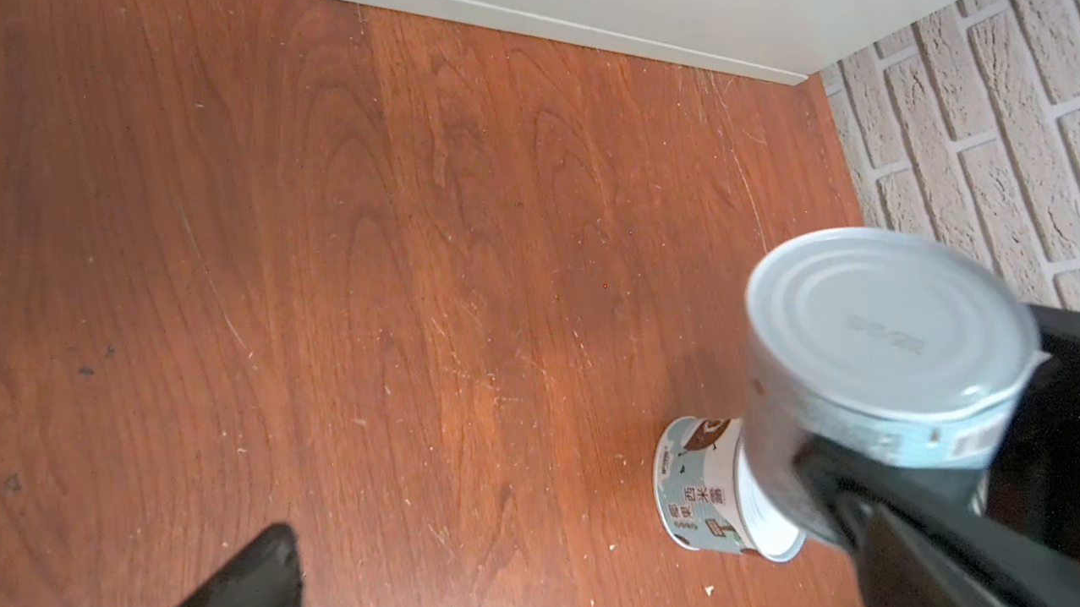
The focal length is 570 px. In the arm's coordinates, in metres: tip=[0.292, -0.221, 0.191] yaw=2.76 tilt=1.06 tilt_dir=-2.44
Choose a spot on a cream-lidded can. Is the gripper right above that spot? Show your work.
Cream-lidded can: pixel (893, 338)
Spot straight below the gripper: (276, 520)
Error right in the image ≈ 0.100 m
Error up in the image ≈ 0.044 m
Image right, in the arm's axes = (cos(yaw), sin(yaw)) = (cos(2.76), sin(2.76)) = (-0.928, 0.372)
Image up, in the arm's axes = (-sin(yaw), cos(yaw)) = (-0.372, -0.928)
Move = error right · image right + error up · image up = 0.100 · (-0.928, 0.372) + 0.044 · (-0.372, -0.928) = (-0.109, -0.004) m
Goal = tip + move = (0.292, -0.221) + (-0.109, -0.004) = (0.183, -0.225) m
Distance to move = √((-0.109)² + (-0.004)²) = 0.109 m
Lined up (within 0.02 m)? 0.109 ≥ 0.02, so no
